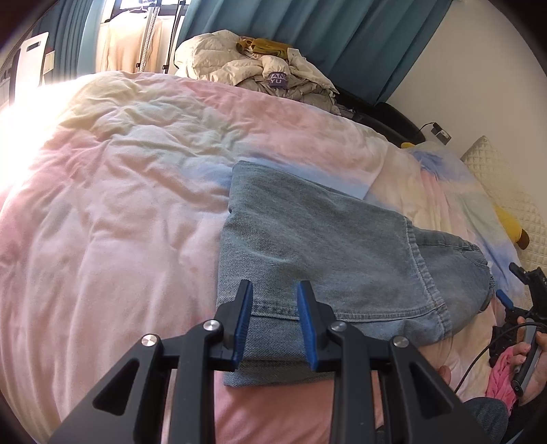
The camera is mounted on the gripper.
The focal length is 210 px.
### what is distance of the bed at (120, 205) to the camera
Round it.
About 18 cm.

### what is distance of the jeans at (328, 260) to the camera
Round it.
About 22 cm.

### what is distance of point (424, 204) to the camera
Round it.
About 52 cm.

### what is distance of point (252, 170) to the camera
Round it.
About 25 cm.

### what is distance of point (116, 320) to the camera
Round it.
About 12 cm.

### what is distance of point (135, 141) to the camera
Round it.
About 24 cm.

